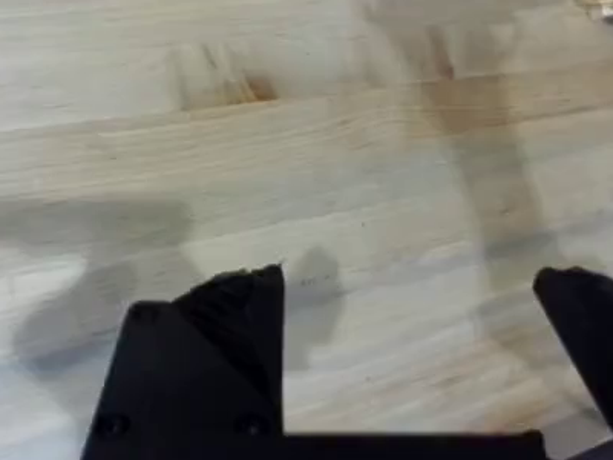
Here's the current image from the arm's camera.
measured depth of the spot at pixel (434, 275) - 0.472 metres
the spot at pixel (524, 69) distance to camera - 0.516 metres
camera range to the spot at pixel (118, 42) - 0.374 metres
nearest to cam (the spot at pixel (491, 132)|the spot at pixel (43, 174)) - the spot at pixel (43, 174)
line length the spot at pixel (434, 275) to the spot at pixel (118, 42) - 0.302 metres
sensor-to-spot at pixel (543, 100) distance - 0.524 metres
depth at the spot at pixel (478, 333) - 0.489 metres
